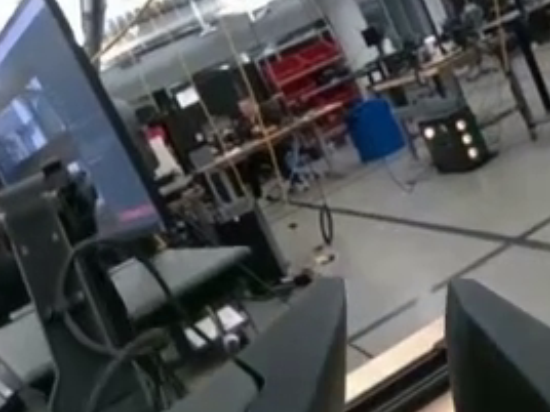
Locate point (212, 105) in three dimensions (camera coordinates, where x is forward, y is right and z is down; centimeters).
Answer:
(544.4, -49.0, -81.7)

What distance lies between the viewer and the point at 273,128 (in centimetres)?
558.1

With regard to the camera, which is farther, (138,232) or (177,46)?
(177,46)

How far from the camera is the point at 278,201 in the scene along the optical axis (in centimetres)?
608.2

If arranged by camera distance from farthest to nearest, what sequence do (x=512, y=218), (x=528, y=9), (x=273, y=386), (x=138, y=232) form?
(x=528, y=9) → (x=512, y=218) → (x=138, y=232) → (x=273, y=386)

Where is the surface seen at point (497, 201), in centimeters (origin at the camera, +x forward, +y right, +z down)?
(421.5, 145.1, -2.8)

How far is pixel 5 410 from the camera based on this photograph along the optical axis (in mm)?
1214

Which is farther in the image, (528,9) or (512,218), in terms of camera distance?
(528,9)

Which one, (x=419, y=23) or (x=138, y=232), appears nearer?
(x=138, y=232)

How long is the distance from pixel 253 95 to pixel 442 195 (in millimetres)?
1755

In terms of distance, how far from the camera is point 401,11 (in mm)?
5518

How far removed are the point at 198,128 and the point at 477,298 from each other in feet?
17.537

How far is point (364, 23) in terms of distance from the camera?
5539 mm

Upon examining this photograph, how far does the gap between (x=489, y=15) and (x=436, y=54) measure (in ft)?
1.936

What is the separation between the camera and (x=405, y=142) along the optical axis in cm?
629.4

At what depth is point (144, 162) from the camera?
1.075m

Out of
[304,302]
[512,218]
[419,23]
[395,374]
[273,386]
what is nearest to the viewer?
[273,386]

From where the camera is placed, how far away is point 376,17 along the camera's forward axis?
552.2 cm

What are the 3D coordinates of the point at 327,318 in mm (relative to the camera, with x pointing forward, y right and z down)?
(89, 7, 15)

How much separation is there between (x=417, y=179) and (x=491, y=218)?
169.2cm

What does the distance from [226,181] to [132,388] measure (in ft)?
16.331

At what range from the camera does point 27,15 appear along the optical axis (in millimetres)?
1078

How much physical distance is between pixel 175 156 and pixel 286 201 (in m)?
1.243
